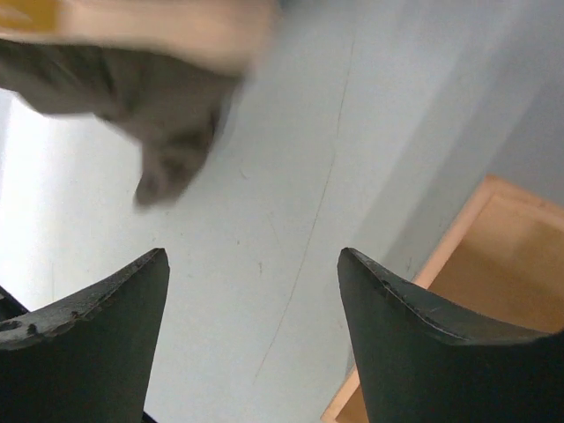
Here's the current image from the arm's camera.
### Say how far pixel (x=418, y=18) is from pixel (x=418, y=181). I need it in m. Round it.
0.10 m

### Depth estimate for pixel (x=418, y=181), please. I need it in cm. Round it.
24 cm

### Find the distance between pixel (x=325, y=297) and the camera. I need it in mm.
269 mm

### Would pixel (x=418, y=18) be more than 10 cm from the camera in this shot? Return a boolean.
true

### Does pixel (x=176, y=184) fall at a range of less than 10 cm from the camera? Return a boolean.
false

